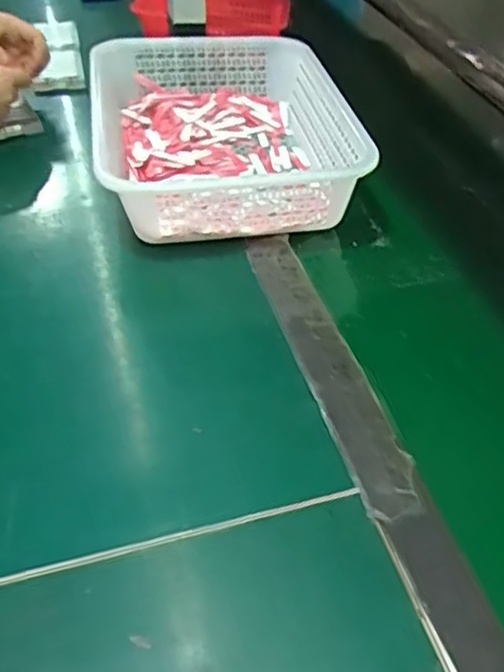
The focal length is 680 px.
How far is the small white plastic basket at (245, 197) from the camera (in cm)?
75.6
